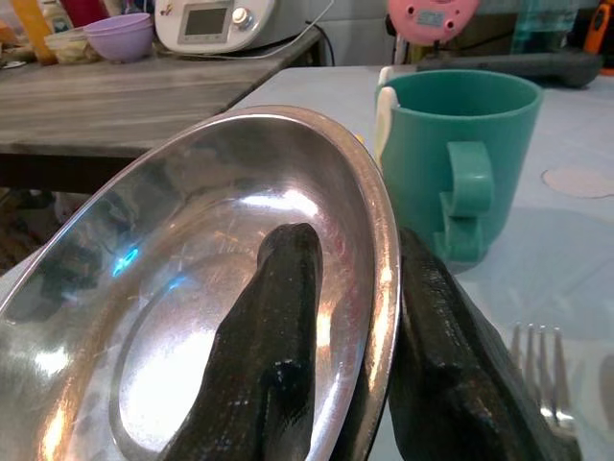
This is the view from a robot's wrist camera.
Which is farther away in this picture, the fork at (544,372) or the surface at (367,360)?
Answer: fork at (544,372)
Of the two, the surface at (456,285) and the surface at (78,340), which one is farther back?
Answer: surface at (78,340)
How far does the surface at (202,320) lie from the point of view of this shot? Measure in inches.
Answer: 5.8
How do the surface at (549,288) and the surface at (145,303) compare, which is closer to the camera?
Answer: surface at (145,303)
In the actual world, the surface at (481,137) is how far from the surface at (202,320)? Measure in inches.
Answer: 5.3
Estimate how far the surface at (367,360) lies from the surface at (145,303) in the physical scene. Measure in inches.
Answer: 5.2
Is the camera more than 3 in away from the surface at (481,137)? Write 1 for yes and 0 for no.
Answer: 1
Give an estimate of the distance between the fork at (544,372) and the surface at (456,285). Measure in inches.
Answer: 4.9
